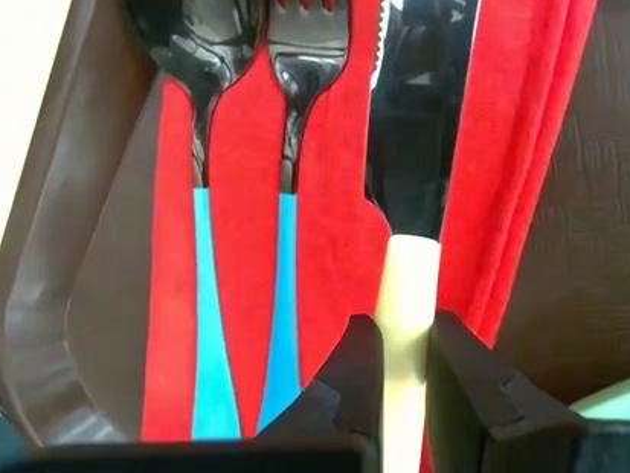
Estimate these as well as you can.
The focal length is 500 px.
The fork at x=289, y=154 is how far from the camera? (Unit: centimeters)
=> Somewhere near 15.3 cm.
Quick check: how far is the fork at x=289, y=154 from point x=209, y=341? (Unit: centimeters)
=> About 7.4 cm.
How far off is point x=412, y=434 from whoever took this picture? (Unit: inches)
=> Looks like 3.7 in.
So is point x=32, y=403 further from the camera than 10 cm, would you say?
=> yes
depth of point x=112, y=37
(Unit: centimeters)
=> Its depth is about 16.3 cm.
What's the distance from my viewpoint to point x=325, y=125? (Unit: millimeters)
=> Point x=325, y=125 sits about 148 mm away.
